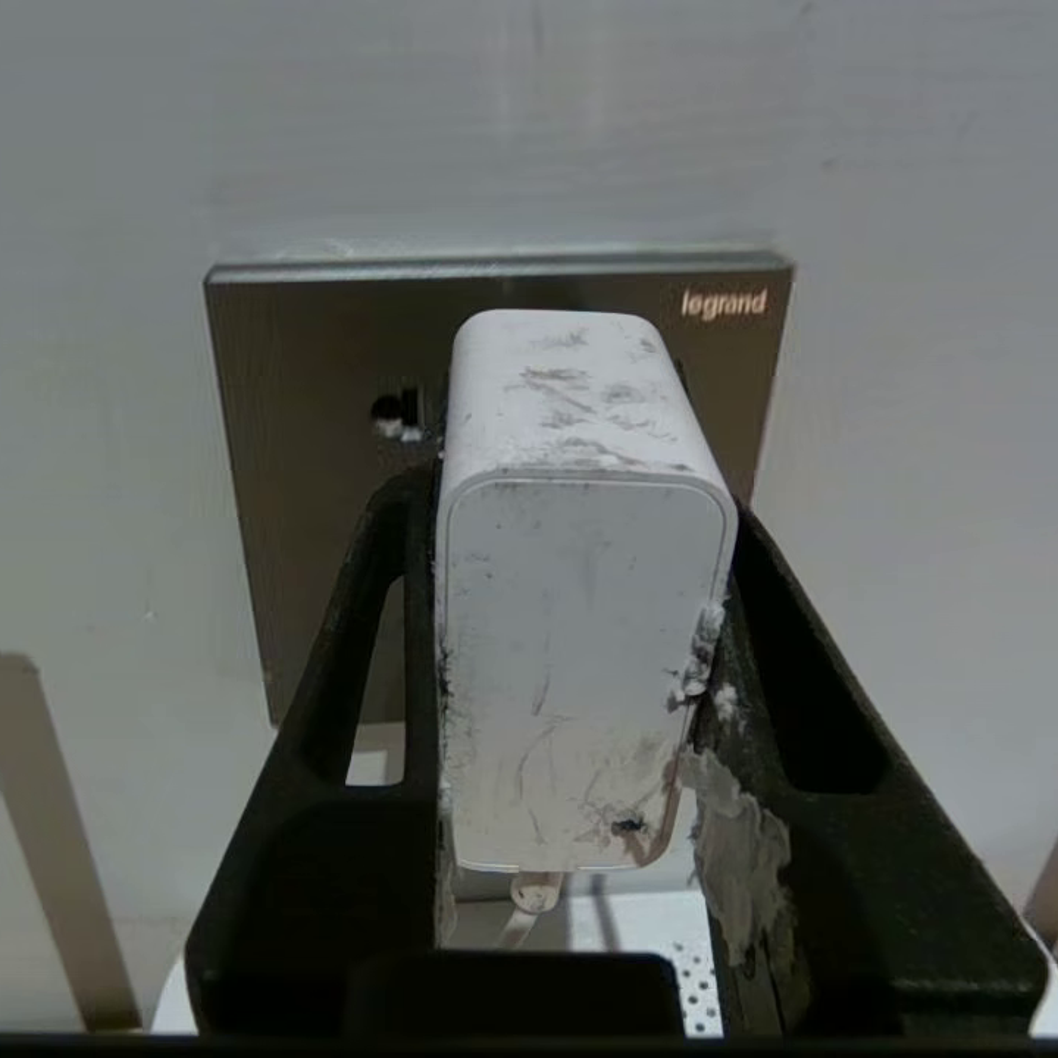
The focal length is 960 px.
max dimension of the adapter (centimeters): 7.7
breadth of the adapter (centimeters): 3.3
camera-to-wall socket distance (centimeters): 15.6
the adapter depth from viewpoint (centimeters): 10.7
